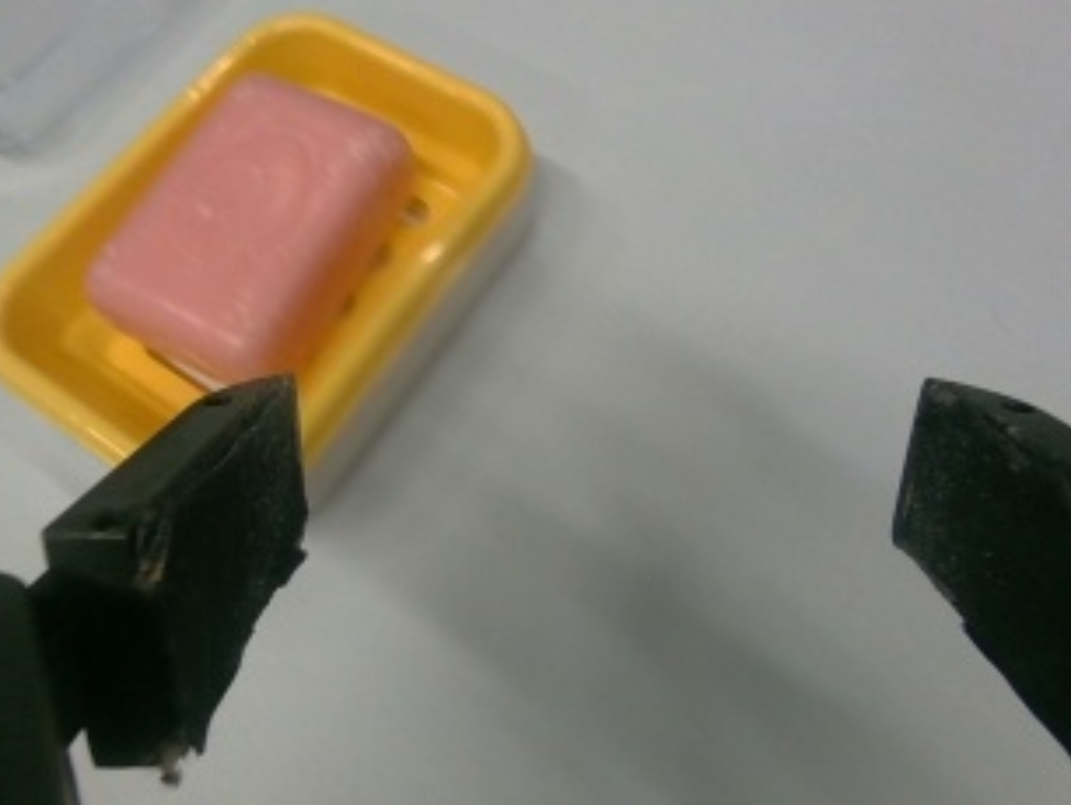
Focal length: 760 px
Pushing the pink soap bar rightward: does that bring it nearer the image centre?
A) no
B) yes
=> B
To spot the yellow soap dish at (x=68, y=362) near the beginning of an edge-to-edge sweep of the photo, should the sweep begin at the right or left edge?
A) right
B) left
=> B
